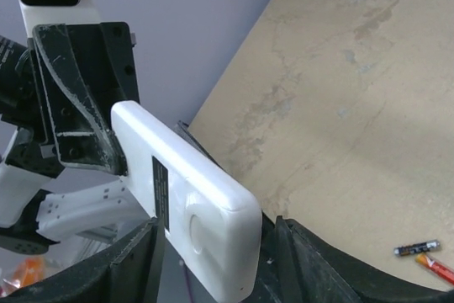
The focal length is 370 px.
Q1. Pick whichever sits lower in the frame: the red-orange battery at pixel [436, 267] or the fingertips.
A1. The red-orange battery at pixel [436, 267].

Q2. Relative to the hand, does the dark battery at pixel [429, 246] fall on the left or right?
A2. Right.

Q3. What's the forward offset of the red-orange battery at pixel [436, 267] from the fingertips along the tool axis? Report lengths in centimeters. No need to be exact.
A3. 7 centimeters.

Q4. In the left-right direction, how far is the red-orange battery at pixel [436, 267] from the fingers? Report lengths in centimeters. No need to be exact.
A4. 20 centimeters right.

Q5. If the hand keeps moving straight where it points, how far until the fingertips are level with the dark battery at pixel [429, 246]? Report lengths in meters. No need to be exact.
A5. 0.09 meters.

